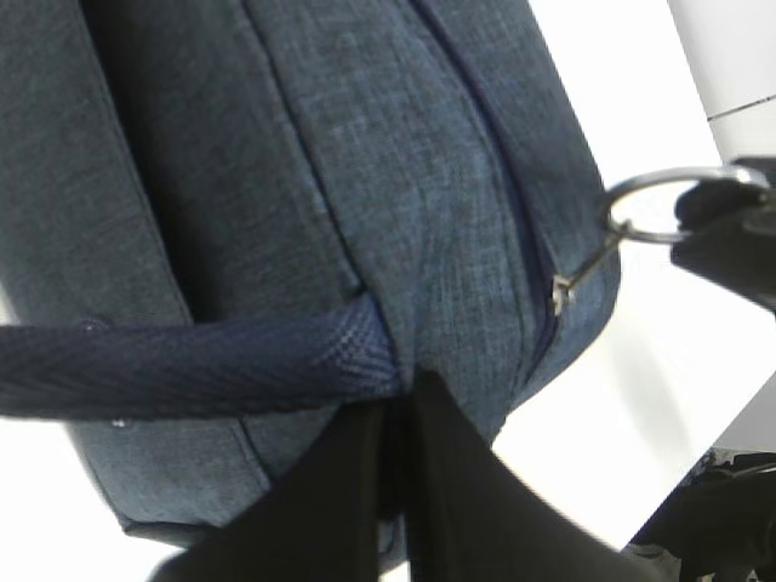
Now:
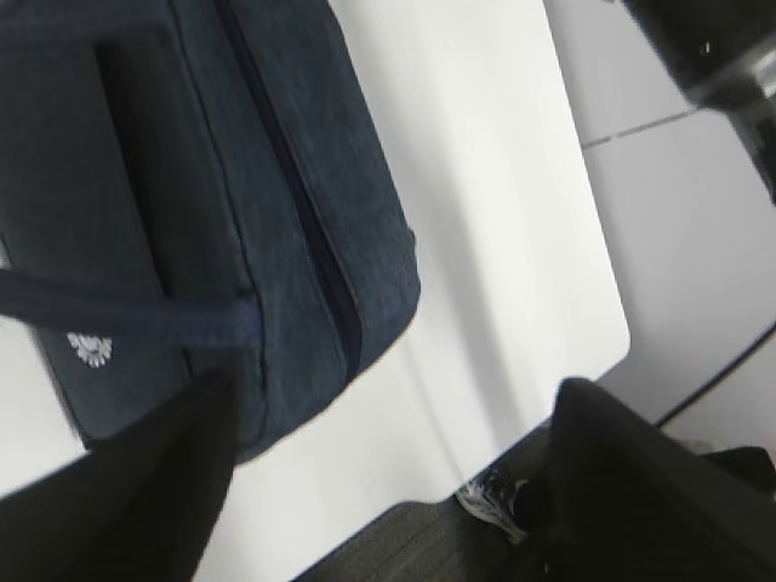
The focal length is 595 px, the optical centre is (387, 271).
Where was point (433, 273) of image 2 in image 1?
hidden
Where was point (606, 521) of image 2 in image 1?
on the gripper
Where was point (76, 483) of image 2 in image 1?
on the gripper
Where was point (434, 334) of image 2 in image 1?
hidden
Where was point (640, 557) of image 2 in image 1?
on the gripper
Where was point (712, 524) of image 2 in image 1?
on the gripper
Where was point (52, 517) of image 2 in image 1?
on the gripper
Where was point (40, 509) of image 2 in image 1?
on the gripper
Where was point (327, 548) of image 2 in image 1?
out of view
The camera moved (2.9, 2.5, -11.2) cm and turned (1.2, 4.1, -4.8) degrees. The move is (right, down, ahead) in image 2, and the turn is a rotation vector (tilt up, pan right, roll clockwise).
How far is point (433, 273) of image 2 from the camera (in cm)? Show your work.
Match in image 1: hidden, so can't triangulate
Depth: about 55.9 cm
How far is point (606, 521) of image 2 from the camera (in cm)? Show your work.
Match in image 1: it moves with the camera, so can't triangulate
Depth: about 9.9 cm
